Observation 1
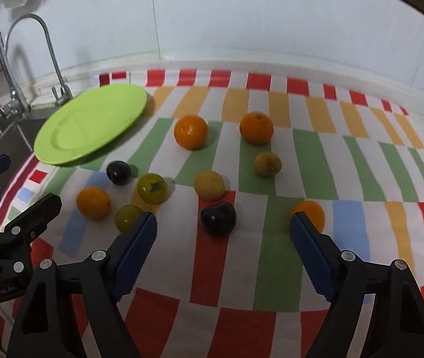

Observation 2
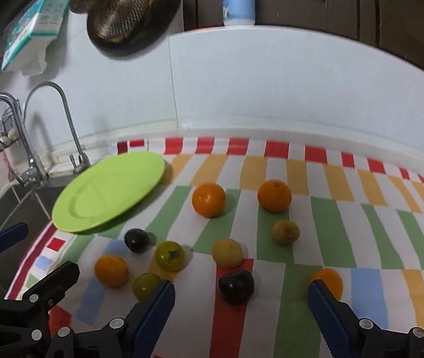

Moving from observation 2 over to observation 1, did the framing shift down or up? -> down
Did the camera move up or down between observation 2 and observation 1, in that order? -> down
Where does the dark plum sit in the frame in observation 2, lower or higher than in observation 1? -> lower
